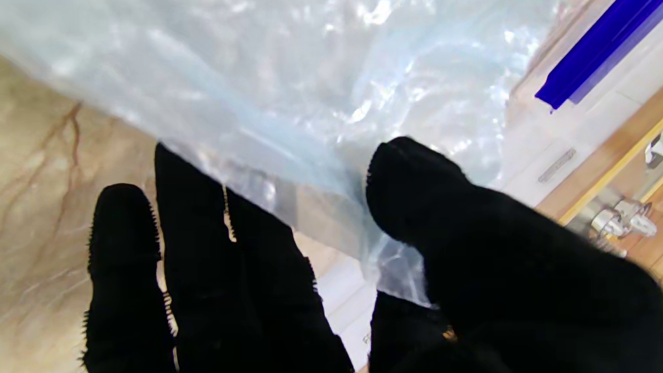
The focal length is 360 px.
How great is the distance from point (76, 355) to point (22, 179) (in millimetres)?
158

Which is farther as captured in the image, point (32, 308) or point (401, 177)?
point (32, 308)

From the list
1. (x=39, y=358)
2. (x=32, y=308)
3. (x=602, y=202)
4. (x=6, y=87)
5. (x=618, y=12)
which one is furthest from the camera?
(x=602, y=202)

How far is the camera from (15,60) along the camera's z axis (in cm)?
8.0

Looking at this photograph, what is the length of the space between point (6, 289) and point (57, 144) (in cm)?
7.4

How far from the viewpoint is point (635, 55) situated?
0.66 m

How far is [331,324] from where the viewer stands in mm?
484

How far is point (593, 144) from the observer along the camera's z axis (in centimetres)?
58.8

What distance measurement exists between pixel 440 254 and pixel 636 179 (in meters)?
0.65

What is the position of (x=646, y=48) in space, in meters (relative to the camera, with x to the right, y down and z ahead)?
(0.545, -0.238, 0.666)

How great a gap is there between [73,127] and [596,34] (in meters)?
0.47

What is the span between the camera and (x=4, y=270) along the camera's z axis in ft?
0.40

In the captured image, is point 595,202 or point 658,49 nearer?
point 595,202

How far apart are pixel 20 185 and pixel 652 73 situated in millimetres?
855

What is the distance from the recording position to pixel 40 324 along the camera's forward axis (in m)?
0.16

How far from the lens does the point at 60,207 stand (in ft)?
0.39

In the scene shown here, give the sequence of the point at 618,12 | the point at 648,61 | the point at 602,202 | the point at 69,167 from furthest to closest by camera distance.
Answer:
the point at 648,61 → the point at 602,202 → the point at 618,12 → the point at 69,167

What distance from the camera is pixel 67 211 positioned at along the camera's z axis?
0.400ft

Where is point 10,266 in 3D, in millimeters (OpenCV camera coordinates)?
(-119, 29, 121)

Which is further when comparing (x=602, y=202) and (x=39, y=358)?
(x=602, y=202)

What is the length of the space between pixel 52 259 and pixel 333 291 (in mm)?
401

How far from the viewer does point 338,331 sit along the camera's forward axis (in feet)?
1.58

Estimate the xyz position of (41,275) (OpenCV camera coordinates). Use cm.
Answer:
(-11.9, 3.6, 13.6)
